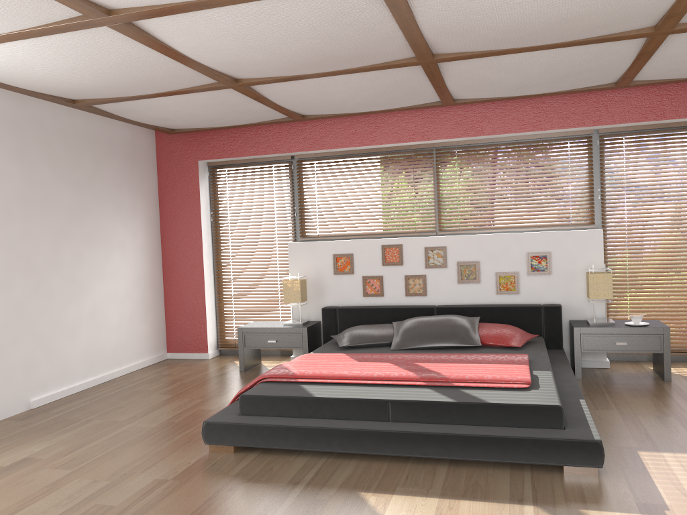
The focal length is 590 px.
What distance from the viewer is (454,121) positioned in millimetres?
5514

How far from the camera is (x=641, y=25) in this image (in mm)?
3445

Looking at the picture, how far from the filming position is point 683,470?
296 centimetres

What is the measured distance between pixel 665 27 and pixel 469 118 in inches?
84.5

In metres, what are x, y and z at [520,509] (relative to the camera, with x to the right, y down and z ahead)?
(0.78, 1.11, 2.62)

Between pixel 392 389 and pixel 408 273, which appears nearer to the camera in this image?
pixel 392 389

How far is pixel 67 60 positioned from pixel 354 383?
257 centimetres

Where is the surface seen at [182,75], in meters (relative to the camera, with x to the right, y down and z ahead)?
(-1.08, -1.22, 3.98)

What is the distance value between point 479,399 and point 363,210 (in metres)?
3.10

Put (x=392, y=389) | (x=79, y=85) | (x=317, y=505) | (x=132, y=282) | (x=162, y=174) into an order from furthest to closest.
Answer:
(x=162, y=174) > (x=132, y=282) > (x=79, y=85) > (x=392, y=389) > (x=317, y=505)

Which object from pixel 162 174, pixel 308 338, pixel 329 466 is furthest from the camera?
pixel 162 174

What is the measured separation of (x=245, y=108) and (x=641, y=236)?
364 cm

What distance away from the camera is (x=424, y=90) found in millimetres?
4696

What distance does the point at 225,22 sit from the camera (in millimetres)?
3028

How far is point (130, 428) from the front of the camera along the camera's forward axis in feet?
13.2

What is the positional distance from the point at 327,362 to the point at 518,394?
4.53ft

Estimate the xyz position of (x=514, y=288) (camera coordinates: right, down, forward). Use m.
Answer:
(1.54, 0.28, 5.33)

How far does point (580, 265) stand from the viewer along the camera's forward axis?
5174mm

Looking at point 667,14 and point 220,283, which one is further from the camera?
point 220,283

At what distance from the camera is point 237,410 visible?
3.68 m

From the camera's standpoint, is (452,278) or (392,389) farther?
(452,278)

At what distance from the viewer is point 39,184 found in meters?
4.80

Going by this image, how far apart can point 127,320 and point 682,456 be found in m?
4.76
